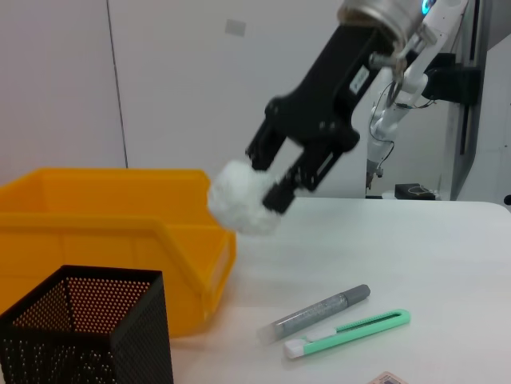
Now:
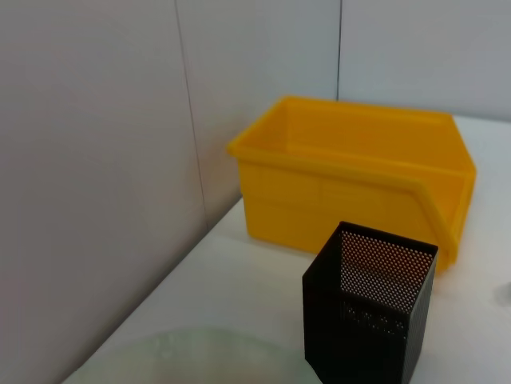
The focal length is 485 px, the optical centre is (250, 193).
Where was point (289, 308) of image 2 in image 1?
out of view
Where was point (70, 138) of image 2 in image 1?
out of view
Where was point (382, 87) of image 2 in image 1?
hidden
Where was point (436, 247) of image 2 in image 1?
[156, 273]
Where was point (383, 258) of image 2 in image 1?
[113, 300]
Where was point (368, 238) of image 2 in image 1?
[93, 279]
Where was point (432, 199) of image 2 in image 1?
[171, 238]
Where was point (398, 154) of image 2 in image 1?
[162, 216]
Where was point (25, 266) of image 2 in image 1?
out of view
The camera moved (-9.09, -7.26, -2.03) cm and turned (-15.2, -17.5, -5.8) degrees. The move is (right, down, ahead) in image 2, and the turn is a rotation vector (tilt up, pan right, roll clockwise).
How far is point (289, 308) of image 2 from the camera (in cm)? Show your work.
In image 1: out of view, so can't triangulate
Estimated depth: about 45.1 cm
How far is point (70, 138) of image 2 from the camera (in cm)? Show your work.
In image 1: out of view, so can't triangulate
Estimated depth: about 37.0 cm
